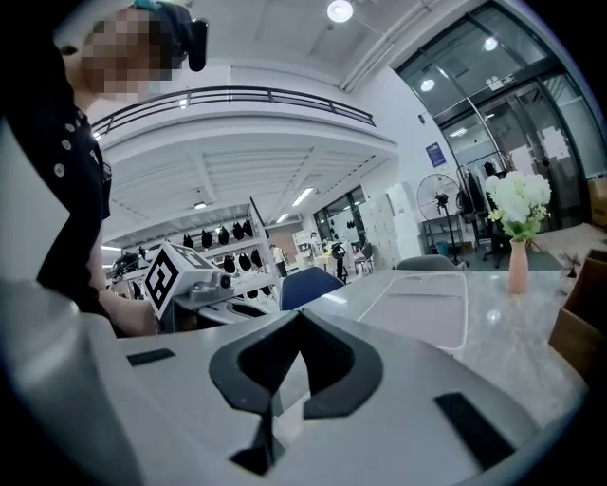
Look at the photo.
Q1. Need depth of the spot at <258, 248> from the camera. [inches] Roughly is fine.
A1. Roughly 77 in from the viewpoint.

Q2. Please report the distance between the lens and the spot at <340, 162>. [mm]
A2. It's 3225 mm away.

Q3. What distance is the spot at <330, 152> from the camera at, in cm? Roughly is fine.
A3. It's 268 cm away.

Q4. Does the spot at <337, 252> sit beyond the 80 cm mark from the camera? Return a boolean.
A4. true

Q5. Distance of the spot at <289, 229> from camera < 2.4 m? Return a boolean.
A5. false

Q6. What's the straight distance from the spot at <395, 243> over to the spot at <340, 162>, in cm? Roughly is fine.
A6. It's about 233 cm.

